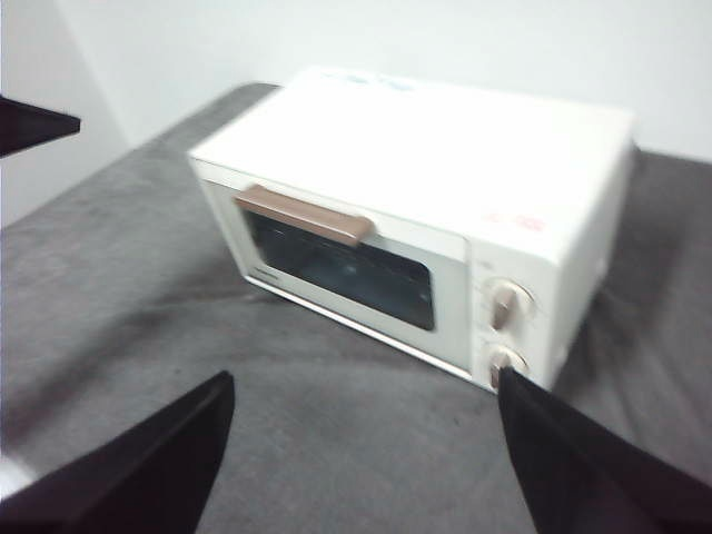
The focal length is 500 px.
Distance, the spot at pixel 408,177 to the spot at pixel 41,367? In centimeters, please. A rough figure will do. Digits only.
49

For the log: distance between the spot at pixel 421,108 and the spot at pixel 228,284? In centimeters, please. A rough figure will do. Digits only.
33

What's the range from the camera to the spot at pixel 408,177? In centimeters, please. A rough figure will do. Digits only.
41

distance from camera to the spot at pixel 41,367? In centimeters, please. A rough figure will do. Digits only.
59

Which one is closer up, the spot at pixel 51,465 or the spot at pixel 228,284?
spot at pixel 51,465

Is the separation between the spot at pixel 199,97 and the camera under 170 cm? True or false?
true

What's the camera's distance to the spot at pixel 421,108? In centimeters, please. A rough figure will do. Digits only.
49

